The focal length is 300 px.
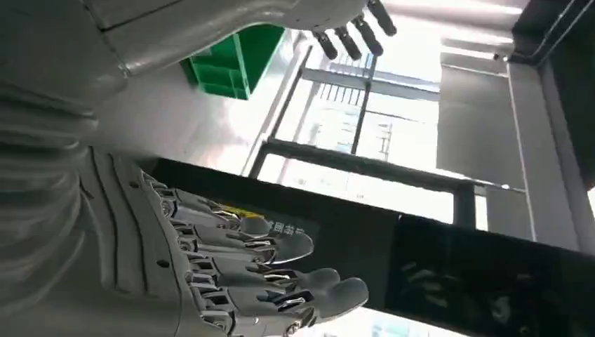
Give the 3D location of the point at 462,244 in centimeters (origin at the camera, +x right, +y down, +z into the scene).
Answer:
(22.8, 10.3, 42.0)

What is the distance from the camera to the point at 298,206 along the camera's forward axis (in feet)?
1.505

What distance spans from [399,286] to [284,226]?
0.572 ft

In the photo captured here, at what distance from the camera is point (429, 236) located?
1.407 ft

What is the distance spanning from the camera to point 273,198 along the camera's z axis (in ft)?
1.532

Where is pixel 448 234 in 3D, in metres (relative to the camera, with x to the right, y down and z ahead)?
(0.214, 0.090, 0.429)

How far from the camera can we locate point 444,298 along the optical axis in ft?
1.260

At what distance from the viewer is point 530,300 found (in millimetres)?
378

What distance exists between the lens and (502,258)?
1.338 feet

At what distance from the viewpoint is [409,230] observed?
435 mm

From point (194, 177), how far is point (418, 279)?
36.3 cm

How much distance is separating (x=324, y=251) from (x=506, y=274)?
0.792 ft

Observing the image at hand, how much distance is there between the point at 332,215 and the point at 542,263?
0.286 meters

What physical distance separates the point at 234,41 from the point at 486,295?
1.747 feet

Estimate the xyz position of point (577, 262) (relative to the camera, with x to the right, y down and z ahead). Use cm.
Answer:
(37.2, 12.3, 40.1)

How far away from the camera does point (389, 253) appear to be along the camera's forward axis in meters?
0.419

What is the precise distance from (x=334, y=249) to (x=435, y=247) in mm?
140

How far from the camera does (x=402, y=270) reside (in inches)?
15.95
